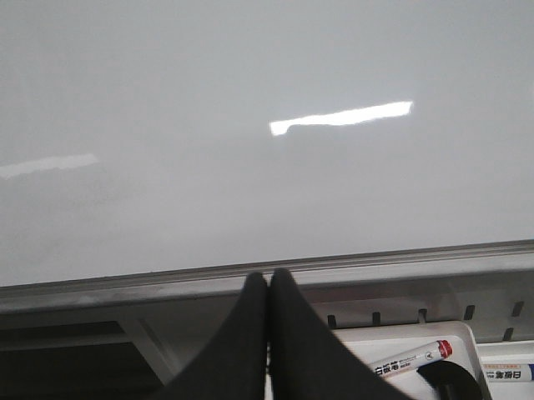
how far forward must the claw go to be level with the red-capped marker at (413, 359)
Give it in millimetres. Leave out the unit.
199
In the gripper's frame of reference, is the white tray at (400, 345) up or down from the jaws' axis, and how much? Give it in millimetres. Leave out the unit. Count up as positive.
-202
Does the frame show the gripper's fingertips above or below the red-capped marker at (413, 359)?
above
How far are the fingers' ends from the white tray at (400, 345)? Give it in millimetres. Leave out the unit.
318
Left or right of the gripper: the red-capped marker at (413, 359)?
right
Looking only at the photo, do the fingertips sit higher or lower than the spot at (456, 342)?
higher
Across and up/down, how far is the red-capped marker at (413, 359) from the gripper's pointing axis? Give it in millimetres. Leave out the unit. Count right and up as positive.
134, -207
